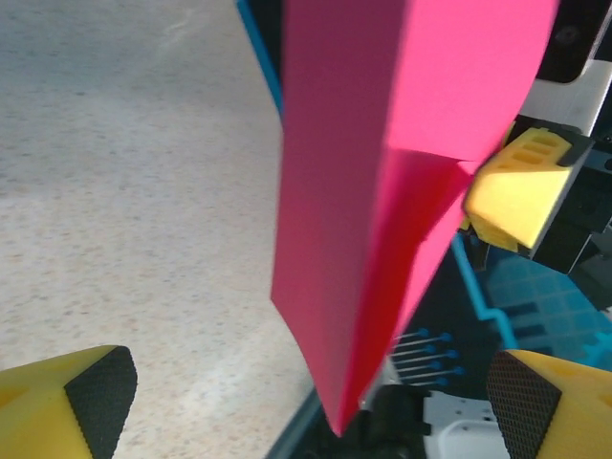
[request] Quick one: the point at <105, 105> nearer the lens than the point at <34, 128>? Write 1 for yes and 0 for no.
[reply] 0
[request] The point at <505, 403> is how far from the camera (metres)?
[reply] about 0.085 metres
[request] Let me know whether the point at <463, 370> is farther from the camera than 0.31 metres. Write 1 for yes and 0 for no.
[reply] 1
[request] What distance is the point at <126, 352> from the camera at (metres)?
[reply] about 0.089 metres
